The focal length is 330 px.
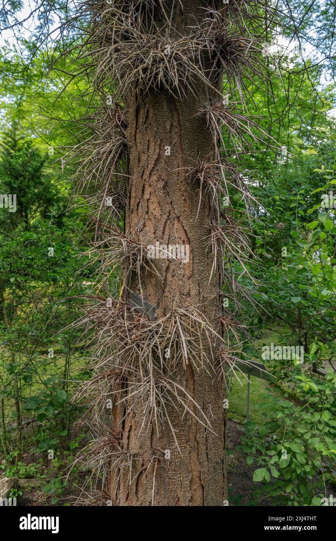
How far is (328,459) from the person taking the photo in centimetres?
295

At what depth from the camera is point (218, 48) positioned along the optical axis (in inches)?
55.8

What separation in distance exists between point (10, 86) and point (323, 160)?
594 centimetres

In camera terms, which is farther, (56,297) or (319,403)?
(56,297)

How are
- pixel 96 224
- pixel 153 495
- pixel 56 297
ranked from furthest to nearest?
pixel 56 297 → pixel 96 224 → pixel 153 495

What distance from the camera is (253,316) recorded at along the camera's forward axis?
2.65m

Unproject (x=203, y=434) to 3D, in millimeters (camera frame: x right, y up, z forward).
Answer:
(148, -688, 1374)

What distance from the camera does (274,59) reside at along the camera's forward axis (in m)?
1.46

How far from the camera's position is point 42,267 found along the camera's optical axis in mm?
3018

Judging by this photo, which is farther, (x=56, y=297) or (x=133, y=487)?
(x=56, y=297)

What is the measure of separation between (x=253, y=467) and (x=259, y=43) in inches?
146

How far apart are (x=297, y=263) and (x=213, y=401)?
4.66ft

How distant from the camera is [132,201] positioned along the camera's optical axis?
150 cm

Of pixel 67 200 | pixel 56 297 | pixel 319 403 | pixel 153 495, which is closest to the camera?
pixel 153 495

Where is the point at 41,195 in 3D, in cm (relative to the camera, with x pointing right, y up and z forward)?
(-235, 139, 604)

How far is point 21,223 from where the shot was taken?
5.49m

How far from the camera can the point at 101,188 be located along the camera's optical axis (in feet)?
5.48

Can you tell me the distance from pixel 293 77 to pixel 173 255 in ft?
16.7

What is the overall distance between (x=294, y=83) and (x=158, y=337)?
5.93 m

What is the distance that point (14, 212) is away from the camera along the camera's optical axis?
18.8ft

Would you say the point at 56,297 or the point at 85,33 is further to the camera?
the point at 56,297

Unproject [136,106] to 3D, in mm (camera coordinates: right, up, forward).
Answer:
(-142, 743, 1476)

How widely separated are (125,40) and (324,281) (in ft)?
5.48
